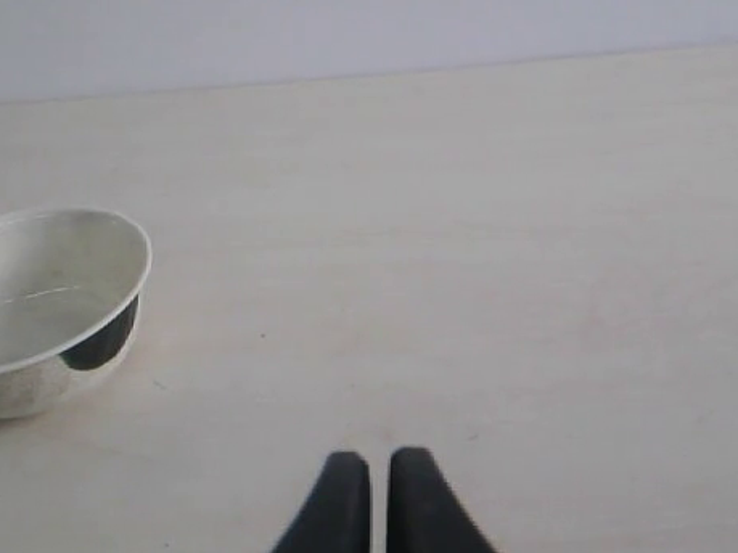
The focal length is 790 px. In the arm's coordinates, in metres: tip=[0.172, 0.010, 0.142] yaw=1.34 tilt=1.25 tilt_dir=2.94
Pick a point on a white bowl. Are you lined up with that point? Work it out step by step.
White bowl: pixel (8, 312)
Spot straight below the gripper: below the image
Gap right in the image: about -0.202 m
Gap up in the image: about 0.242 m
Image right, in the arm's axes = (cos(yaw), sin(yaw)) = (cos(1.34), sin(1.34)) = (0.229, 0.973)
Image up, in the arm's axes = (-sin(yaw), cos(yaw)) = (-0.973, 0.229)
Move = gap right * image right + gap up * image up = -0.202 * (0.229, 0.973) + 0.242 * (-0.973, 0.229) = (-0.282, -0.141) m
Target = tip + move = (0.172, 0.010) + (-0.282, -0.141) = (-0.110, -0.131) m
Length of the move = sqrt((-0.282)^2 + (-0.141)^2) = 0.315 m
Lined up (within 0.02 m)? 0.315 >= 0.02, so no
